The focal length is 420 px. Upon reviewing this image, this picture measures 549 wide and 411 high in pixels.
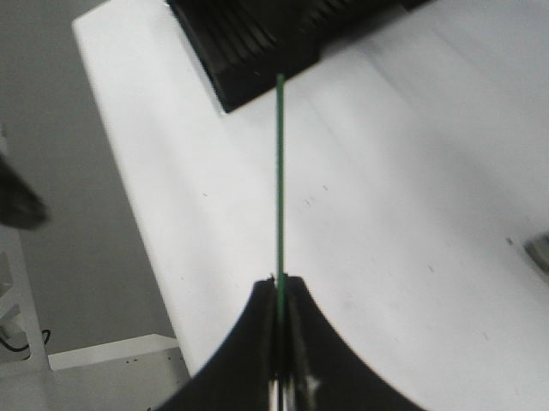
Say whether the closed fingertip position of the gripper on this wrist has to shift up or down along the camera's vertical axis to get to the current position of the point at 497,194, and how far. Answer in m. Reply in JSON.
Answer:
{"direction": "up", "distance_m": 0.033}

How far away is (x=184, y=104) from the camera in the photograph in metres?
0.39

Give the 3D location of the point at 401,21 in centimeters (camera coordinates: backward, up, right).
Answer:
(-36.4, 14.9, 11.1)

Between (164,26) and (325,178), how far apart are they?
264 millimetres

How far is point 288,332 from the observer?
90 mm

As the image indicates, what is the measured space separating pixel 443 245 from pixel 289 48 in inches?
7.77

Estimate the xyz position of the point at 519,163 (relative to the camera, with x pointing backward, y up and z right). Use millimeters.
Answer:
(-279, 21, 162)

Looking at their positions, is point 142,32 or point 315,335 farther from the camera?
point 142,32

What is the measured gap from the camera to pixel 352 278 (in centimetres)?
27.4

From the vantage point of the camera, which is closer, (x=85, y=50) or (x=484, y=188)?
(x=484, y=188)

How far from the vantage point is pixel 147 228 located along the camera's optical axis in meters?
0.33

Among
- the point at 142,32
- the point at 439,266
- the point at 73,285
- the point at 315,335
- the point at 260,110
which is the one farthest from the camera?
the point at 73,285

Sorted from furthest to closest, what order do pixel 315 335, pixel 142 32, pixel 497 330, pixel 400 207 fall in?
pixel 142 32
pixel 400 207
pixel 497 330
pixel 315 335

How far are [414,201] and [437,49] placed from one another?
137 millimetres

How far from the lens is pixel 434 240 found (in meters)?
0.27

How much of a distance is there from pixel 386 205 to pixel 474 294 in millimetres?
76

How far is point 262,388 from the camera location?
0.07 m

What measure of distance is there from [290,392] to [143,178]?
11.63 inches

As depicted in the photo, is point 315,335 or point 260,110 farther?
point 260,110

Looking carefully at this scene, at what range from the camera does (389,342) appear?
0.824 ft

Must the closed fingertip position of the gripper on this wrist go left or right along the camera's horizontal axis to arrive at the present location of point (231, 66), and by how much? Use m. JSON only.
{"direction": "left", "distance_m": 0.036}

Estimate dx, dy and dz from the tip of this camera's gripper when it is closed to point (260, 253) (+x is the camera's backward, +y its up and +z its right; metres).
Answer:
(-0.182, -0.009, -0.011)

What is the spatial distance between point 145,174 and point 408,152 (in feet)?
0.70

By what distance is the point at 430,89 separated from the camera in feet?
1.06

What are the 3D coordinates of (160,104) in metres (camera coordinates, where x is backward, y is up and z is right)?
(-0.395, 0.085, -0.103)

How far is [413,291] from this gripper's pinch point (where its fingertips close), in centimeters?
16.9

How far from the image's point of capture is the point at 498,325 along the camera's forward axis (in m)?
0.24
